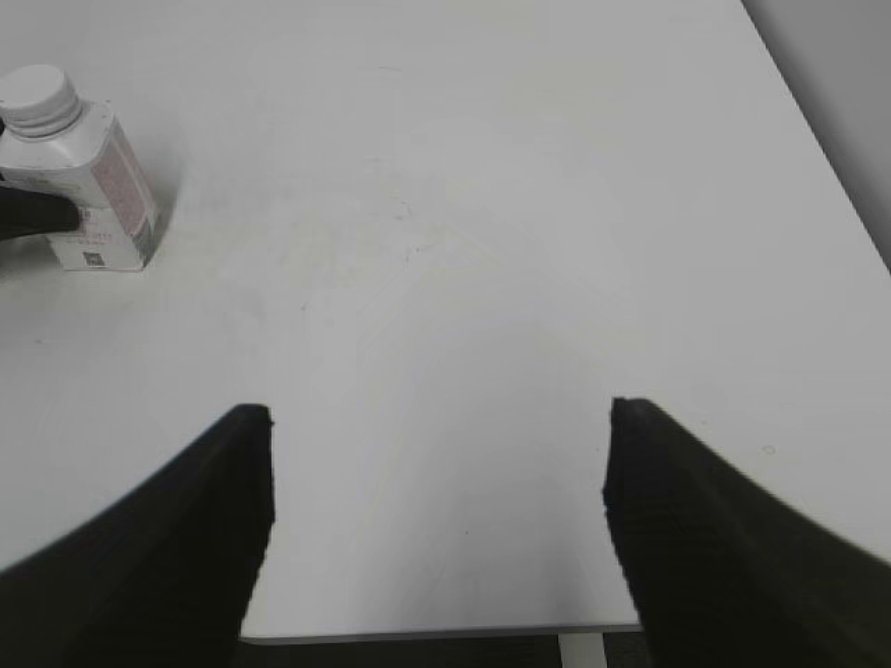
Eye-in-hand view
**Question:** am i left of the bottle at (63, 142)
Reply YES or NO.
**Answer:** NO

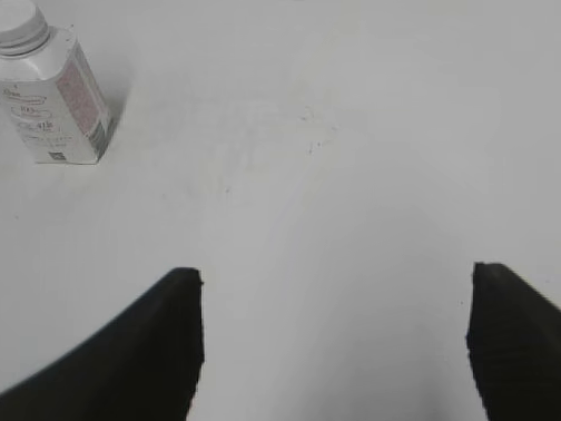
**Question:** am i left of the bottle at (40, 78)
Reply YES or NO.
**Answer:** NO

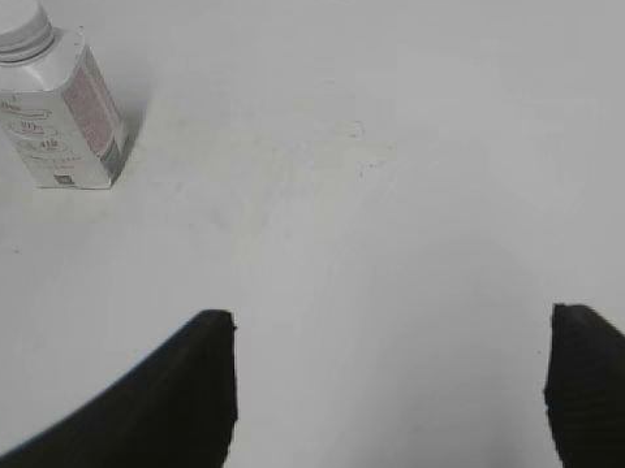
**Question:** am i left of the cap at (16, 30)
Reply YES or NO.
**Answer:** NO

